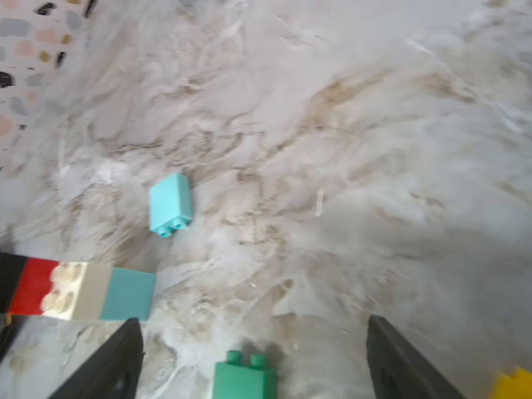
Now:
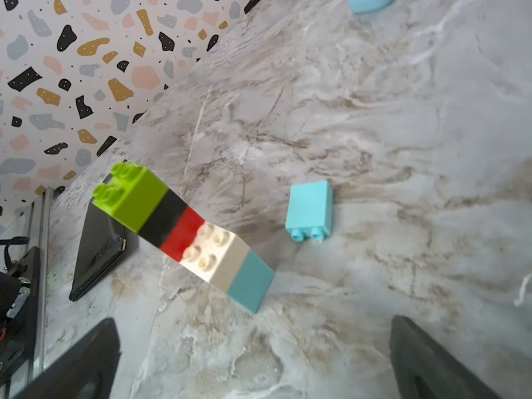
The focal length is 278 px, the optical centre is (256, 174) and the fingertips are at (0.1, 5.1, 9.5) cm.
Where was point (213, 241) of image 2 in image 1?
[68, 279]
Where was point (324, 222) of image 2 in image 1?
[181, 211]
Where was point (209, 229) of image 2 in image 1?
[62, 268]
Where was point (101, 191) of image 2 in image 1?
out of view
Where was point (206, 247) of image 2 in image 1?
[64, 287]
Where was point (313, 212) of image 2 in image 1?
[170, 205]
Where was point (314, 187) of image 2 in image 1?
[167, 182]
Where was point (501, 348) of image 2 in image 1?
[312, 253]
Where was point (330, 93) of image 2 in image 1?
[172, 84]
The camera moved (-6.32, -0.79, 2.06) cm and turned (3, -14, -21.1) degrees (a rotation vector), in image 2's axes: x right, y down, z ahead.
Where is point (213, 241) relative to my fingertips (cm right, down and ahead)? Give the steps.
Match in image 1: (68, 279)
Lens distortion: small
Without the rotation = (68, 279) rotated by (-3, 14, 21.1) degrees = (128, 226)
Parallax in x = 128 - 213 = -85 px
Pixels from centre = 128 - 256 = -128 px
Depth = (focal length · move right - pixels from centre · move ahead) / parallax = (278 · (-6.32) - (-128) · 2.06) / (-85) = (-1756.96 - (-263.68)) / (-85) = -1493.28 / (-85) = 17.6 cm
Right of the camera ≈ -2.7 cm
Down from the camera ≈ 4.0 cm
From the fingertips = (right, down, depth) - fingertips = (-2.7, 4.0, 17.6) - (0.1, 5.1, 9.5) = (-2.8, -1.1, 8.1) cm
Between the fingers? no
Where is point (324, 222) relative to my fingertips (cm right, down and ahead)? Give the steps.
Match in image 1: (181, 211)
Lens distortion: small
Without the rotation = (181, 211) rotated by (-3, 14, 21.1) degrees = (238, 207)
Parallax in x = 238 - 324 = -86 px
Pixels from centre = 238 - 256 = -18 px
Depth = (focal length · move right - pixels from centre · move ahead) / parallax = (278 · (-6.32) - (-18) · 2.06) / (-86) = (-1756.96 - (-37.08)) / (-86) = -1719.88 / (-86) = 20.0 cm
Right of the camera ≈ 4.9 cm
Down from the camera ≈ 3.3 cm
From the fingertips = (right, down, depth) - fingertips = (4.9, 3.3, 20.0) - (0.1, 5.1, 9.5) = (4.8, -1.8, 10.5) cm
Between the fingers? no
